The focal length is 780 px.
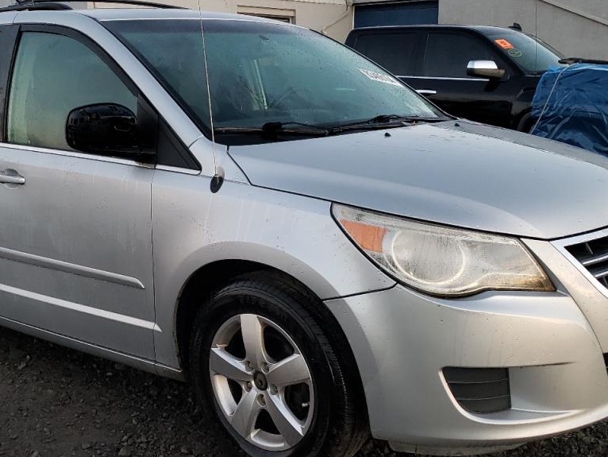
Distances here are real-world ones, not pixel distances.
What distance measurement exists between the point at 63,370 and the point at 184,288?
1.31m

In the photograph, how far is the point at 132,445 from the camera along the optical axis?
3080mm

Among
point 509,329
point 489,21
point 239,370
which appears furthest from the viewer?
point 489,21

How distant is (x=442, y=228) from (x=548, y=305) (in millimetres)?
382

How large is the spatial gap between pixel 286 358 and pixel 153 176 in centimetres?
87

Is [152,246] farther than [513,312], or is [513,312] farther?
[152,246]

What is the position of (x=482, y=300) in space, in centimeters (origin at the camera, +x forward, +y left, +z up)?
(232, -52, -21)

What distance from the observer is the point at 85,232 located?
3116 millimetres

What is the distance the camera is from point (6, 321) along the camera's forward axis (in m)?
3.65

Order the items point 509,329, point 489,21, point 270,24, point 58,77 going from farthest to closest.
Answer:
point 489,21 > point 270,24 > point 58,77 > point 509,329

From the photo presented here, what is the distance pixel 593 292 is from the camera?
2.43 metres

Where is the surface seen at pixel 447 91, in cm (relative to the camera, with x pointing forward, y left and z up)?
(874, -156, 150)

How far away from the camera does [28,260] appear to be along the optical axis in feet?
11.1

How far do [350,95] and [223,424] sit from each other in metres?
1.63

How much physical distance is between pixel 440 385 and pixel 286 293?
572 millimetres

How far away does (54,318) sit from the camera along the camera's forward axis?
3375 millimetres

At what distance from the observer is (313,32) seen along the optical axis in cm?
429

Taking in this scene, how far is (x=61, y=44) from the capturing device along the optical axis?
339 centimetres

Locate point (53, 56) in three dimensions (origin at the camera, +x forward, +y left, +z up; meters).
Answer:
(3.41, 1.11, 0.76)

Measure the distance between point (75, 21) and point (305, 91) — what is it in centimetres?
105

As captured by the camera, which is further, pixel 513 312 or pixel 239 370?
pixel 239 370

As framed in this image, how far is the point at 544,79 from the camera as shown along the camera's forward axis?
7.81m

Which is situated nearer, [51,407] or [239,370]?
[239,370]
